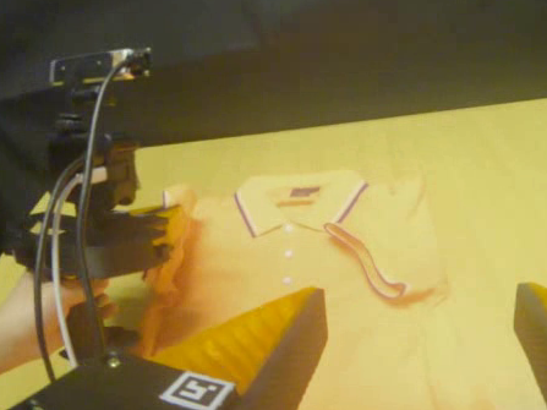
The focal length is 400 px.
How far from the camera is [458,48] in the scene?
51.5 centimetres

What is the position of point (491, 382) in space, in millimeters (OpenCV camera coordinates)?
(155, 176, 257)

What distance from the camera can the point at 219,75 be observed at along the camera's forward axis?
2.013ft

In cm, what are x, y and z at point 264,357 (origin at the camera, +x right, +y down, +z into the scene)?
(-0.6, 5.2, 11.2)

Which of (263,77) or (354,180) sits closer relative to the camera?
(354,180)

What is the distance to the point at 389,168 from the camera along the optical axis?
1.695ft

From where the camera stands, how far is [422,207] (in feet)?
1.42

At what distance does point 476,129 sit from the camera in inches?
21.16

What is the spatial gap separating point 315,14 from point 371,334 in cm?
48.5

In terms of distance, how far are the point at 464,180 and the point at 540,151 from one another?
0.14m

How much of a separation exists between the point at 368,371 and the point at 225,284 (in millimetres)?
181

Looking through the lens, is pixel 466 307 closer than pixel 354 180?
Yes

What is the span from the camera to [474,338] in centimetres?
29.4

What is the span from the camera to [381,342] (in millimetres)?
323

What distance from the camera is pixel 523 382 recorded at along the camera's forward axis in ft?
0.80

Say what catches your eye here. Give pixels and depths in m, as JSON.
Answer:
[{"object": "shirt", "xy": [344, 365], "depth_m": 0.315}]

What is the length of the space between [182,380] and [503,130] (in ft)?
1.95

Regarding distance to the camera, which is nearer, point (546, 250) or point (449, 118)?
point (546, 250)
